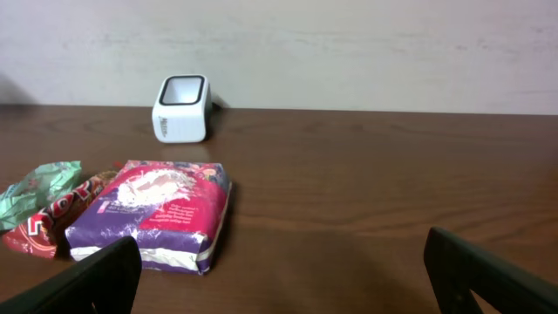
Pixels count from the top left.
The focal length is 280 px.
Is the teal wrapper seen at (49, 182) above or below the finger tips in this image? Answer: In the image, the teal wrapper seen at (49, 182) is above the finger tips.
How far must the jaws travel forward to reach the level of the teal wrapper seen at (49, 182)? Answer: That'd be 23.0 cm.
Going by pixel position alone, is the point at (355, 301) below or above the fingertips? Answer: The point at (355, 301) appears below the fingertips in the image.
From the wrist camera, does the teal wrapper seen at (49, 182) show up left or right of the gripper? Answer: left
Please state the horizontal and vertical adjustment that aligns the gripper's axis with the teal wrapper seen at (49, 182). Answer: Move the gripper 28.5 cm left and 10.4 cm down.
